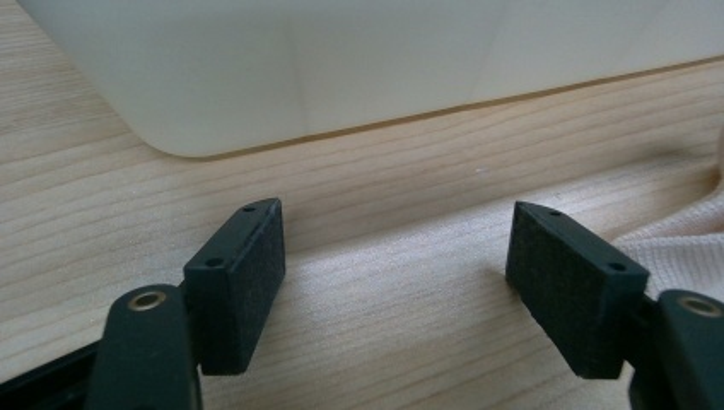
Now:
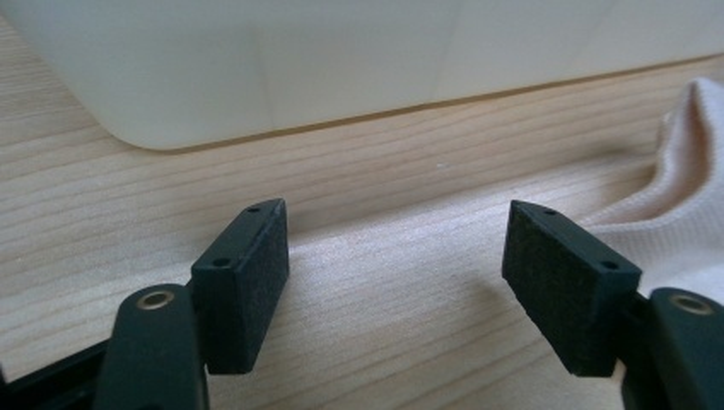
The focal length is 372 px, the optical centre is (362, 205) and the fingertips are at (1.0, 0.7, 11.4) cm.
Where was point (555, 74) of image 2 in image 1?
[602, 71]
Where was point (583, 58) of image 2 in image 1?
[632, 53]
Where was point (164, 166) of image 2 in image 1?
[197, 174]
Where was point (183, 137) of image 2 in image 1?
[215, 144]
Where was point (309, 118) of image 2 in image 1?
[343, 122]
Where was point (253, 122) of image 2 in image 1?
[286, 127]
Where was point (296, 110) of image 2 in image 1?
[330, 114]
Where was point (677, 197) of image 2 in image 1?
out of view
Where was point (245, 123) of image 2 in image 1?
[277, 129]
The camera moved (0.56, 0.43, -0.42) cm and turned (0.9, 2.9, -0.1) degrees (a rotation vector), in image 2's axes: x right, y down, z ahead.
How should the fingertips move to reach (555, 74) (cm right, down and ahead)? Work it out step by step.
Same point in image 1: (602, 71)
Lens distortion: small
Without the rotation = (602, 71) rotated by (-0.9, -2.9, 0.1) degrees = (575, 82)
Shift in x = 575 - 555 = 20 px
Pixels from centre = 575 - 362 = 213 px
Depth = (focal length * move right - pixels from centre * move ahead) / shift = (372 * 0.56 - 213 * (-0.42)) / 20 = (208.32 - (-89.46)) / 20 = 297.78 / 20 = 14.9 cm
Right of the camera = (x - centre x) * depth / focal length = (555 - 362) * 14.9 / 372 = 7.7 cm
Down from the camera = (y - centre y) * depth / focal length = (74 - 205) * 14.9 / 372 = -5.2 cm
Offset = (right, down, depth) - fingertips = (7.7, -5.2, 14.9) - (1.0, 0.7, 11.4) = (6.7, -5.9, 3.5) cm
Would closing now pinch that exact spot? no
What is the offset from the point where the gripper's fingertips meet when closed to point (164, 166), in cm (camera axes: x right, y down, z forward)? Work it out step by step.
Same point in image 1: (197, 174)
Lens distortion: small
Without the rotation = (197, 174) rotated by (-0.9, -2.9, 0.1) degrees = (174, 179)
Shift in y = 179 - 166 = 13 px
Pixels from centre = 179 - 205 = -26 px
Depth = (focal length * move down - pixels from centre * move ahead) / shift = (372 * 0.43 - (-26) * (-0.42)) / 13 = (159.96 - 10.92) / 13 = 149.04 / 13 = 11.5 cm
Right of the camera = (x - centre x) * depth / focal length = (164 - 362) * 11.5 / 372 = -6.1 cm
Down from the camera = (y - centre y) * depth / focal length = (166 - 205) * 11.5 / 372 = -1.2 cm
Offset = (right, down, depth) - fingertips = (-6.1, -1.2, 11.5) - (1.0, 0.7, 11.4) = (-7.1, -1.9, 0.1) cm
Would closing now pinch that exact spot? no
